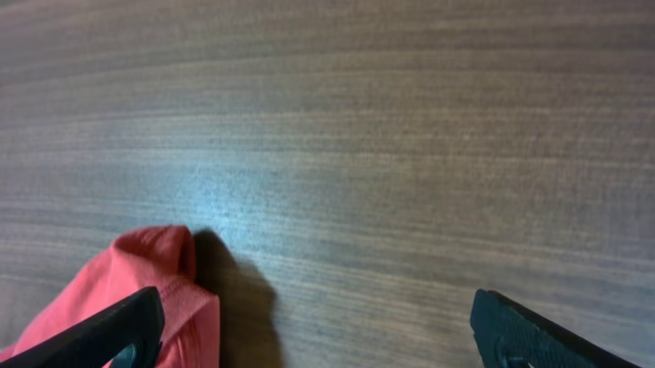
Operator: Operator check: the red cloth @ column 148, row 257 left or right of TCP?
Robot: Left
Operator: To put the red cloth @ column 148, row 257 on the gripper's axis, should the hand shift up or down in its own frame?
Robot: Down
